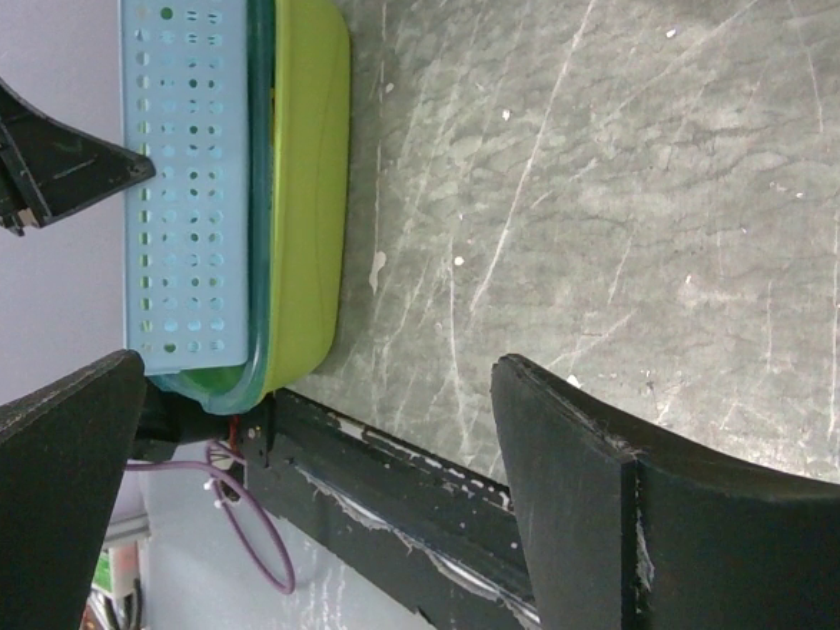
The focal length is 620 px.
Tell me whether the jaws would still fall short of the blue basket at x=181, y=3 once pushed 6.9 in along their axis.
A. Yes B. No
A
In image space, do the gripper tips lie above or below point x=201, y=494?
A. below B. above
B
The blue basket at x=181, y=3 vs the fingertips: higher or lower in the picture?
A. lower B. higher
B
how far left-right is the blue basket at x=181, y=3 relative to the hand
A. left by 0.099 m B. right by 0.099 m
A
